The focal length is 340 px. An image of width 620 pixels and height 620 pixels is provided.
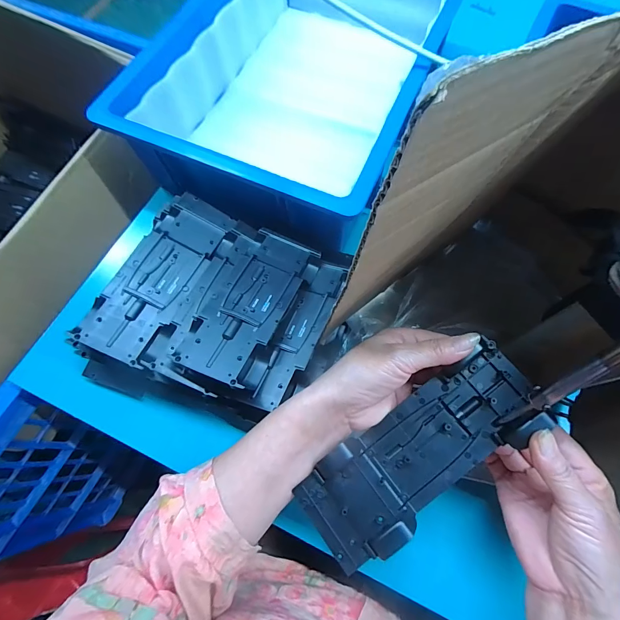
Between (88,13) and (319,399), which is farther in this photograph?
(88,13)

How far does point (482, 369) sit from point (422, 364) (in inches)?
2.15

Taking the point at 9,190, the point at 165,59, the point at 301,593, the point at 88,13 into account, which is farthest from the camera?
the point at 88,13

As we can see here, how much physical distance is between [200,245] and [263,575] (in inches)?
15.06

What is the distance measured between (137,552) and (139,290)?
8.47 inches

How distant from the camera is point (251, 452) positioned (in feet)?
0.85

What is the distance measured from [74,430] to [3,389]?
0.590ft

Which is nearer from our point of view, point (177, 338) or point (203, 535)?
point (203, 535)

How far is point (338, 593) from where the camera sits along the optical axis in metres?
0.37

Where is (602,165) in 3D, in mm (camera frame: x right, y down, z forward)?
(234, -115, 264)

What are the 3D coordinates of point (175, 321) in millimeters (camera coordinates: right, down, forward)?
(-124, 12, 326)

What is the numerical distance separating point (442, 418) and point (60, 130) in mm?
901

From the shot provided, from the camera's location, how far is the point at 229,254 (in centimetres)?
37.8

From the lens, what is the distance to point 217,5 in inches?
18.01

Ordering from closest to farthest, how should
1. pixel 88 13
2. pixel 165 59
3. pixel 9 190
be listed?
pixel 165 59 → pixel 9 190 → pixel 88 13

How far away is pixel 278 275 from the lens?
350 millimetres

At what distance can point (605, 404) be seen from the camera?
30.5cm

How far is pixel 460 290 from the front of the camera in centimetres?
34.9

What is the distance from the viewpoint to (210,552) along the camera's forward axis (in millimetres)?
247

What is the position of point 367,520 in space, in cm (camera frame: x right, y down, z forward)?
(4.4, 15.9, 25.2)

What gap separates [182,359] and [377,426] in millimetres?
169

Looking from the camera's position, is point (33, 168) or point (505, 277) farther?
point (33, 168)

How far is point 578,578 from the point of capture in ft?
0.67
